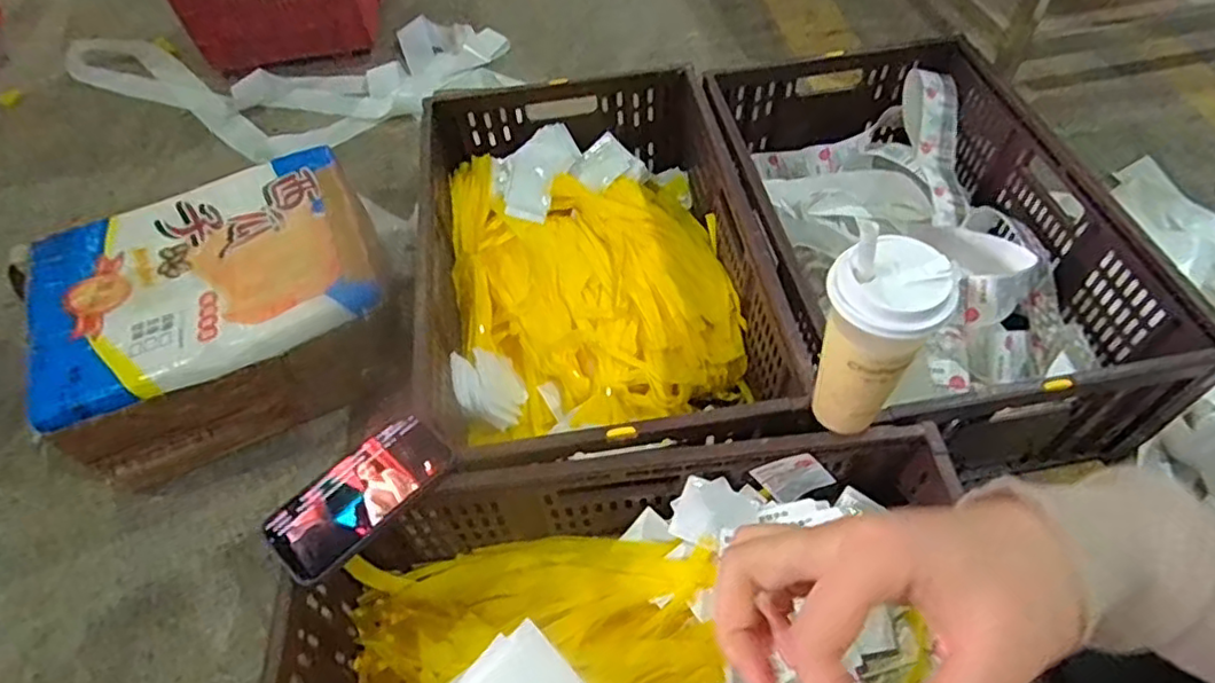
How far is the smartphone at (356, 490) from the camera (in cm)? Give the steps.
Edge pixels: (279, 559), (437, 437)
Actual span parallel to the image plane ≈ 17.8 cm
Span in the image = √((437 − 279)² + (559 − 437)²) = 200 px
Focal length ≈ 680 px
Distance = focal length × actual span / span in the image = 680 × 17.8 / 200 = 60.5 cm
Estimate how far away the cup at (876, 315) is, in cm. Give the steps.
Edge pixels: (931, 245), (815, 419)
Actual span parallel to the image plane ≈ 17.0 cm
Span in the image = √((931 − 815)² + (419 − 245)²) = 209 px
Distance = focal length × actual span / span in the image = 680 × 17.0 / 209 = 55.3 cm
